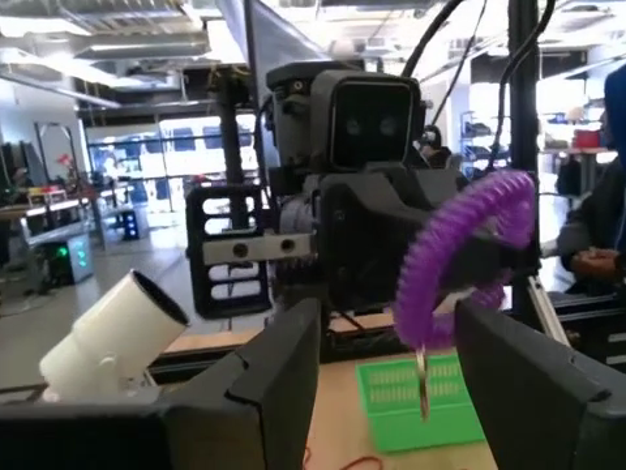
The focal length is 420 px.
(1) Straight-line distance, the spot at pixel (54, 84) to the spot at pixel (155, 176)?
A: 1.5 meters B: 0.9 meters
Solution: A
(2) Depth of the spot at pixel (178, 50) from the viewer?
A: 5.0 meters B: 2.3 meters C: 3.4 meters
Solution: A
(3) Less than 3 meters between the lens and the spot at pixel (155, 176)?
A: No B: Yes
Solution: A
